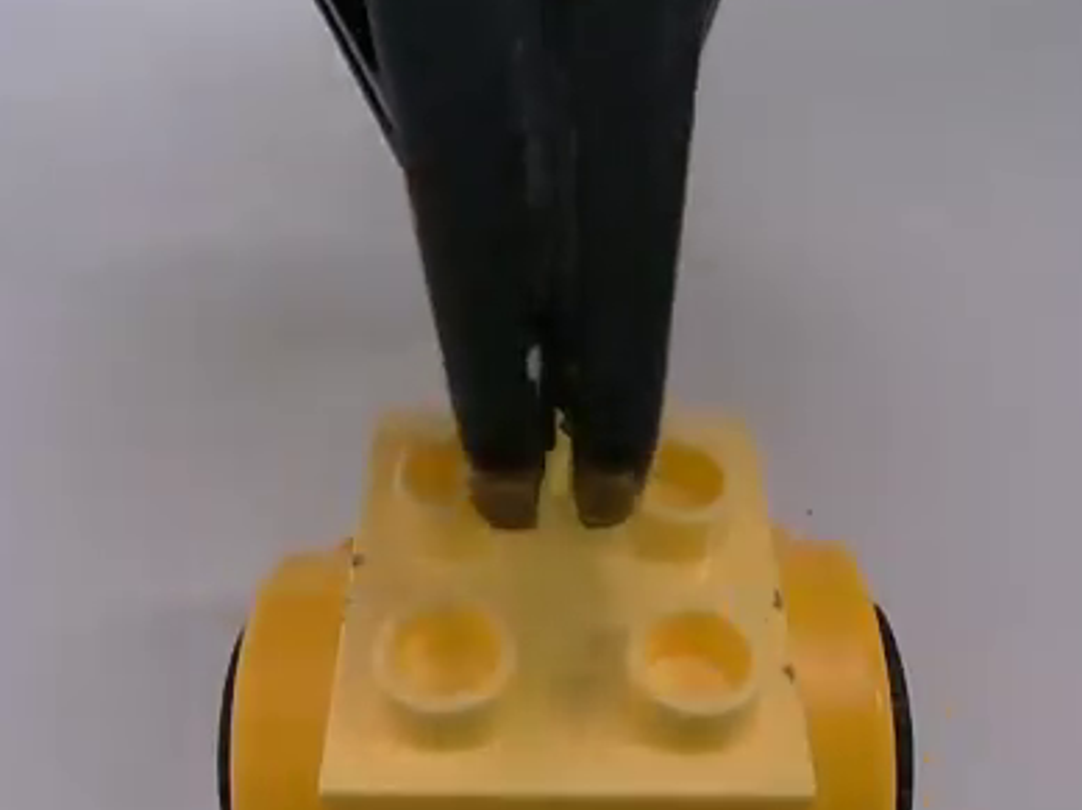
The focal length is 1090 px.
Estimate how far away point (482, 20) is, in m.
0.05
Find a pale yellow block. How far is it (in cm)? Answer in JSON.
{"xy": [566, 736], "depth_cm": 7.3}
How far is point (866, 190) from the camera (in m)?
0.20
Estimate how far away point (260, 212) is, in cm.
19.5
